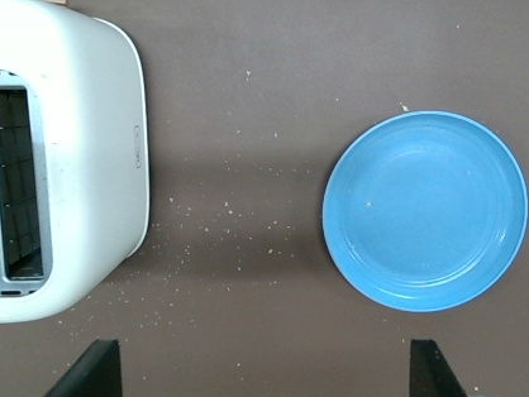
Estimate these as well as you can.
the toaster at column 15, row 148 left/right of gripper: Left
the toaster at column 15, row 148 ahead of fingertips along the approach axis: 18.4 centimeters
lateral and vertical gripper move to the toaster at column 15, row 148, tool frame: Left by 18.8 centimeters, up by 5.8 centimeters
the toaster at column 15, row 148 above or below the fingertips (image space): Above
